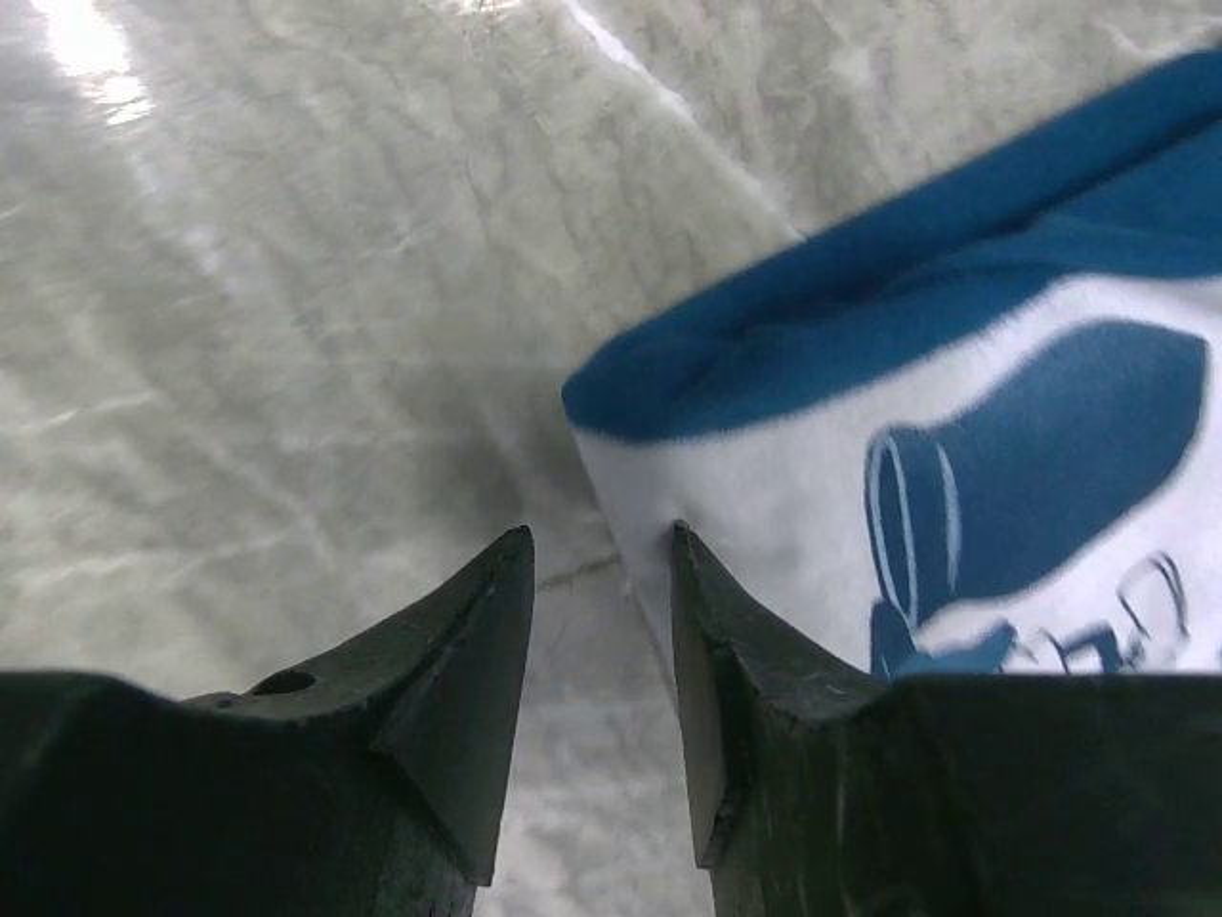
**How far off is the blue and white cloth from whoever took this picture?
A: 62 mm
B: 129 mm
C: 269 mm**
B

